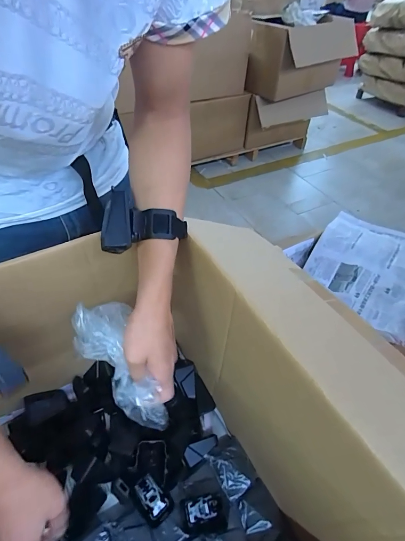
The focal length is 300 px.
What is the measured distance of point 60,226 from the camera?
0.460 metres

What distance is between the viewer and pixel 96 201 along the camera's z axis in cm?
47.1

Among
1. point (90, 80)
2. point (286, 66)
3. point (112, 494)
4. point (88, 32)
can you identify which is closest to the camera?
point (88, 32)

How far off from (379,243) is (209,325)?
83.1 cm

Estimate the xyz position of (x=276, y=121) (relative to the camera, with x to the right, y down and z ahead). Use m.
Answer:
(0.466, -0.940, 1.904)

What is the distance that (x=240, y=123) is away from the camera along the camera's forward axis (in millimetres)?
1956

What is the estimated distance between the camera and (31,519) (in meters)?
0.309

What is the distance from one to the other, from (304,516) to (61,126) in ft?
1.692

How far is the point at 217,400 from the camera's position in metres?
0.538

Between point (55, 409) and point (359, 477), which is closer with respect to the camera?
point (359, 477)

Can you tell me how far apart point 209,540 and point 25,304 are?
0.412 meters

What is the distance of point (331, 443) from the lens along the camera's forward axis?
267 mm

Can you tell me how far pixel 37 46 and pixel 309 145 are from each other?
274.0 cm

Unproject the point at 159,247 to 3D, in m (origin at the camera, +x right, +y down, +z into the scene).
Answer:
(-0.050, -0.027, 0.350)

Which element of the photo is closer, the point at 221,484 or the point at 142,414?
the point at 142,414

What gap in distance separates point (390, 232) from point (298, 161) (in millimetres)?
1453

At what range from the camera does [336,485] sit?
28.8cm

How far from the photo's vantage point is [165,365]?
13.72 inches

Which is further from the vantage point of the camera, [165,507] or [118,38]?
[165,507]

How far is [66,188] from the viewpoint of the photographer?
1.440 ft

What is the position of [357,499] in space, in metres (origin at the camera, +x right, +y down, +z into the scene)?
(0.134, 0.198, 0.261)

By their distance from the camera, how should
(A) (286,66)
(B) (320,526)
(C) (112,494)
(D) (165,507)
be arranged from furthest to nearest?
1. (A) (286,66)
2. (C) (112,494)
3. (D) (165,507)
4. (B) (320,526)

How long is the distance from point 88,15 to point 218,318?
323 millimetres
